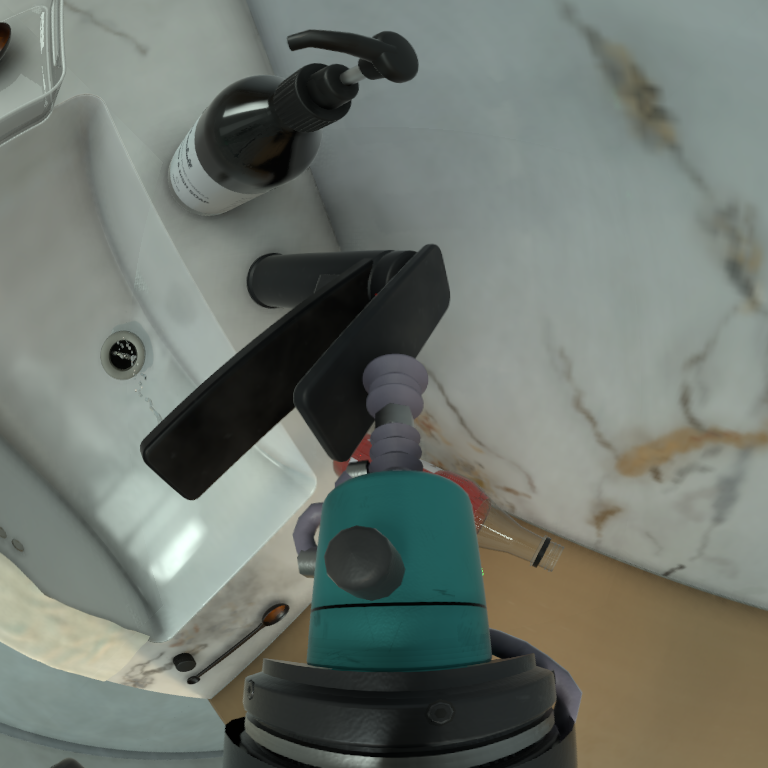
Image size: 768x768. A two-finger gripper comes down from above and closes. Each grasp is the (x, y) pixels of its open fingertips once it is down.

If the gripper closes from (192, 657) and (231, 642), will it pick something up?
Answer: No

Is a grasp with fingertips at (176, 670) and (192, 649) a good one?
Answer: Yes

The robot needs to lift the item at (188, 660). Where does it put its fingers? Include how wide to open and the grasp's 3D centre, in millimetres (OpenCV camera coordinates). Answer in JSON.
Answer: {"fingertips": [[166, 665], [198, 654]], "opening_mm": 53, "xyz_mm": [-275, 377, 271]}

